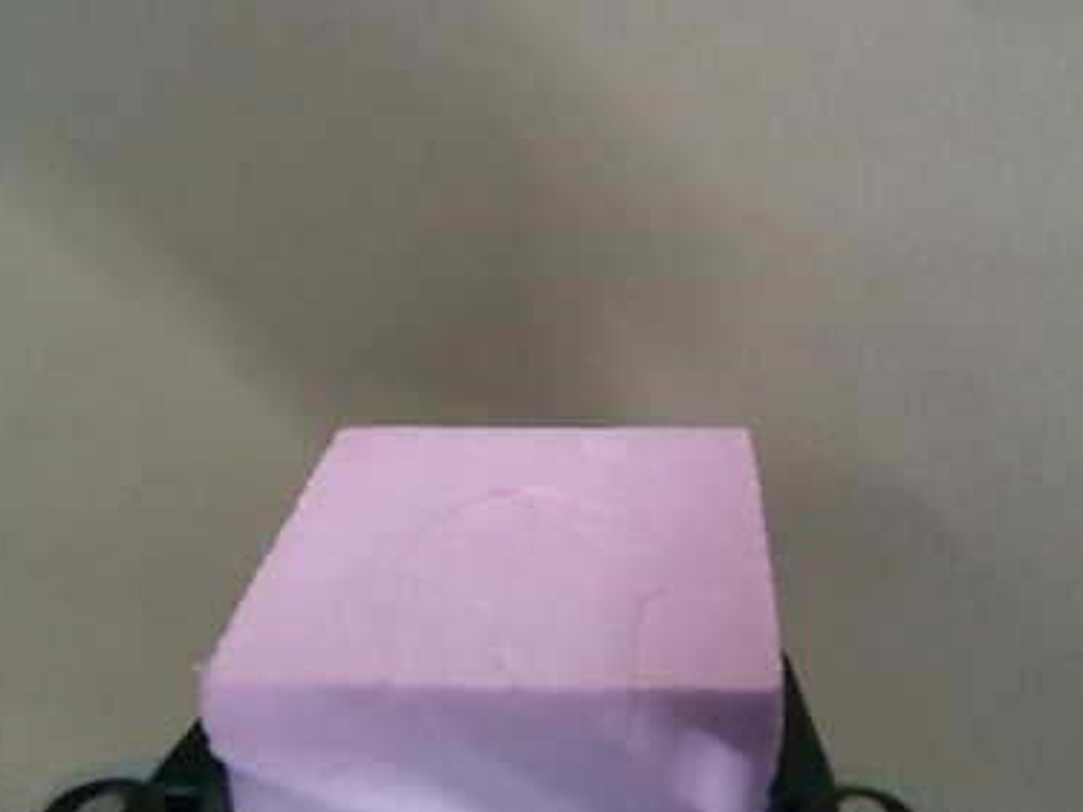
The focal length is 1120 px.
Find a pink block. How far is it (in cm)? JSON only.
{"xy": [495, 674], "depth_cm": 11.9}
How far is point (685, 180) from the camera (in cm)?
22.7
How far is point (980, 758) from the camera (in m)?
0.26
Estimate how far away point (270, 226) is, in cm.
25.5
